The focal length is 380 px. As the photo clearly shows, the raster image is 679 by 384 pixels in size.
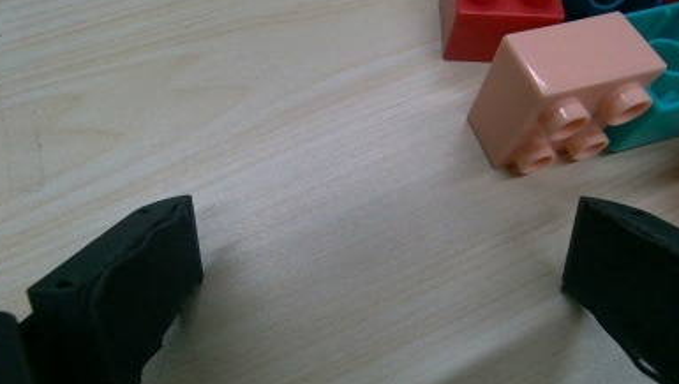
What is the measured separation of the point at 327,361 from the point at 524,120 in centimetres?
7.4

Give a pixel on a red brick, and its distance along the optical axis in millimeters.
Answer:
(496,14), 112 millimeters

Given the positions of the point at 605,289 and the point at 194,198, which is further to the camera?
the point at 194,198

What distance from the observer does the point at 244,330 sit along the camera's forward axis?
9.3cm

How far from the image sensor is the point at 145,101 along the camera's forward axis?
0.408ft

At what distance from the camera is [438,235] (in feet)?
0.334

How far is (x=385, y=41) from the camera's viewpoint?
5.25 inches

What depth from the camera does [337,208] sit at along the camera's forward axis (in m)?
0.106

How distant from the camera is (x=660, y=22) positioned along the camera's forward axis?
10.5 centimetres

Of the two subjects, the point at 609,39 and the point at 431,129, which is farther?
the point at 431,129

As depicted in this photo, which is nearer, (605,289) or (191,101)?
(605,289)

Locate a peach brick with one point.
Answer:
[567,101]

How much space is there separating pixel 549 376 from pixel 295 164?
0.083 metres

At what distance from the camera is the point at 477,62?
128 mm

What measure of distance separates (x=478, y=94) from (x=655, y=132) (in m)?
0.050

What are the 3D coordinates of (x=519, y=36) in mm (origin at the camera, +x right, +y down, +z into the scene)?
(42, -37, 89)

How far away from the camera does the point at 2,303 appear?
0.097m

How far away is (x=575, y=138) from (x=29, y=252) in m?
0.149

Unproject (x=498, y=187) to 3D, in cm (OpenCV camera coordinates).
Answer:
(4.5, -0.1, 10.7)

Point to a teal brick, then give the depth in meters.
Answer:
(678, 78), 0.096 meters
